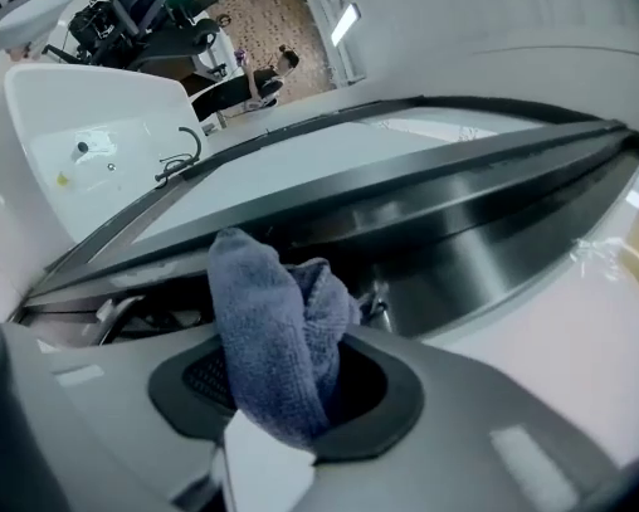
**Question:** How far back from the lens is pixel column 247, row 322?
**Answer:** 0.07 metres.

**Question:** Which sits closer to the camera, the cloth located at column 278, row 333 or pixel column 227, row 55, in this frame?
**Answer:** The cloth located at column 278, row 333.

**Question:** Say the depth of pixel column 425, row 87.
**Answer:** 1.31 metres.

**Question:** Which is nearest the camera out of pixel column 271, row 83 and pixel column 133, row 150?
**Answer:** Pixel column 133, row 150.

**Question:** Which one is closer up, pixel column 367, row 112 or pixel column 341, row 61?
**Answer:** Pixel column 367, row 112.

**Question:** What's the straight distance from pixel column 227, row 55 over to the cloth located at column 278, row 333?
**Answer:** 3.39 metres.

